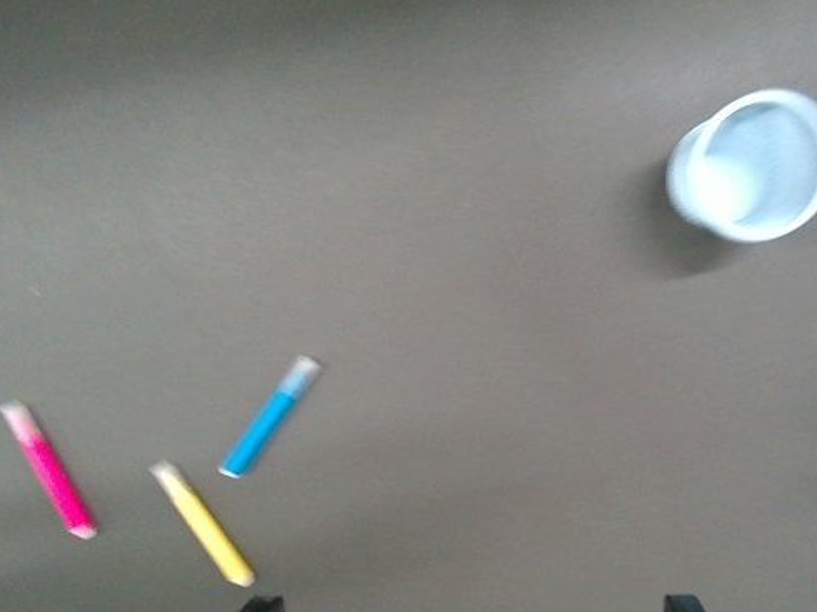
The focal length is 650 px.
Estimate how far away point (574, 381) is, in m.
0.55
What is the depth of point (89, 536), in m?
0.60
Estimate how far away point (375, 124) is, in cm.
49.9
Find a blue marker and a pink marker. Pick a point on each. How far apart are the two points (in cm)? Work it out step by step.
Blue marker: at (294, 384), depth ≈ 55.4 cm
Pink marker: at (30, 439), depth ≈ 57.4 cm
Gap in the image plane ≈ 25.0 cm
Depth gap = 57.4 − 55.4 = 2.0 cm
Total distance = √(gap in the image plane² + depth gap²) = √(25.0² + 2.0²) = 25.1 cm
